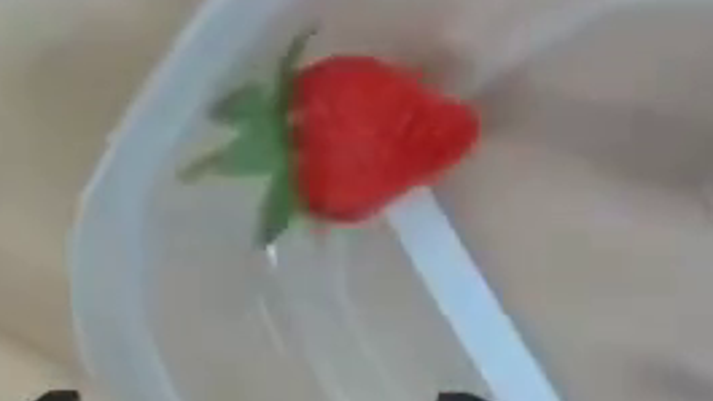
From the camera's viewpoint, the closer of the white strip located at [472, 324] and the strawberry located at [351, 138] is the strawberry.
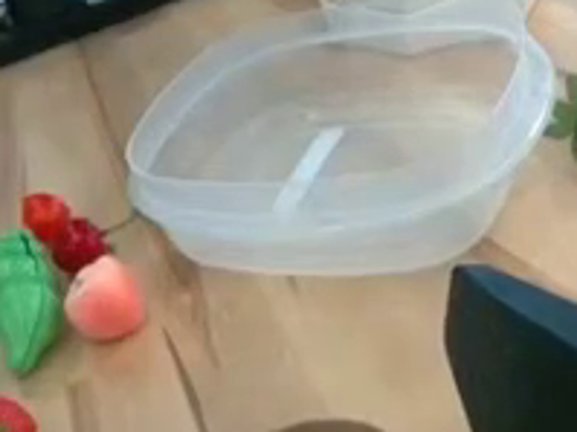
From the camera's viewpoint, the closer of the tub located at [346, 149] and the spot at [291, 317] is the spot at [291, 317].
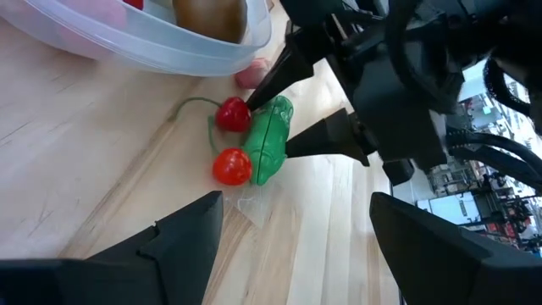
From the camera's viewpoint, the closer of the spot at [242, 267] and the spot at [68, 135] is the spot at [68, 135].
